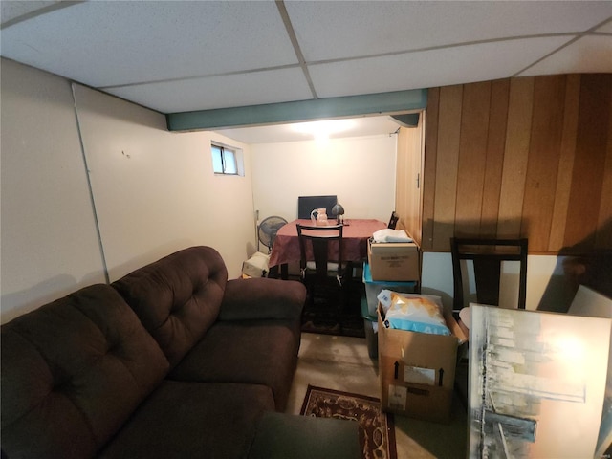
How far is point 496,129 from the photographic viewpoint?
4.96ft

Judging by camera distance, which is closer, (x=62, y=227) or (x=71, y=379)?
(x=71, y=379)

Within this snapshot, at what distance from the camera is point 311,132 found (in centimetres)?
288

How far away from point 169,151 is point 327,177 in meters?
2.19

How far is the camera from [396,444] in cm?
125

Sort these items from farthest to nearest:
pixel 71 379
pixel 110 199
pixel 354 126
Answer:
pixel 354 126, pixel 110 199, pixel 71 379

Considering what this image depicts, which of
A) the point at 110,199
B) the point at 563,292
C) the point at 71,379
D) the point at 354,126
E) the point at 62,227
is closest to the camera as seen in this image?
the point at 71,379

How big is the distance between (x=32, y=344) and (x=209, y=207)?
1767mm

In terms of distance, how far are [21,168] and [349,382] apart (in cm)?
217

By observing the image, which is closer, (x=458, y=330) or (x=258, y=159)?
(x=458, y=330)

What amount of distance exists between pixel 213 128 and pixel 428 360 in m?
2.19

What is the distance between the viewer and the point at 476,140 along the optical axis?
1.54 meters

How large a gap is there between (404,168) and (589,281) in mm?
1650

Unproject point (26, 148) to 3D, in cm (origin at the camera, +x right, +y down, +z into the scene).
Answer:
(-124, -36, 101)

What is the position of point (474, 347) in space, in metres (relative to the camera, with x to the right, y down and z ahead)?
(0.80, 0.56, 1.08)

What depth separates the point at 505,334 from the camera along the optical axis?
3.40 ft

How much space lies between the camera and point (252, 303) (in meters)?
1.67

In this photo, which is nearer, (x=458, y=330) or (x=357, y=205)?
(x=458, y=330)

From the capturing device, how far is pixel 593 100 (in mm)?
1405

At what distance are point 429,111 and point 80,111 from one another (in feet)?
6.89

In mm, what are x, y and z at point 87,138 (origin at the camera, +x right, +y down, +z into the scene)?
(-1214, -507, 1268)

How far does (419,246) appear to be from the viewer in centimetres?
177

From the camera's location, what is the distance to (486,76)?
1380 mm
